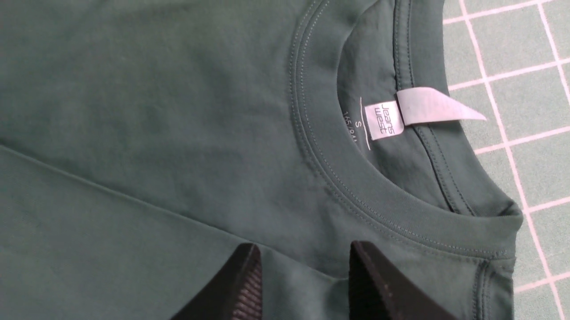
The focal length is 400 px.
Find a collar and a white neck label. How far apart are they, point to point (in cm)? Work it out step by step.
Collar: at (356, 195), depth ~ 22.5 cm
White neck label: at (385, 120), depth ~ 23.3 cm
Difference in the image plane ~ 4.7 cm
Depth difference = 23.3 - 22.5 = 0.8 cm
Total distance = sqrt(difference in the image plane**2 + depth difference**2) = sqrt(4.7**2 + 0.8**2) = 4.8 cm
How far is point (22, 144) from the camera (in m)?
0.212
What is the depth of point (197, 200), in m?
0.219
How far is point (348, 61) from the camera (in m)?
0.235
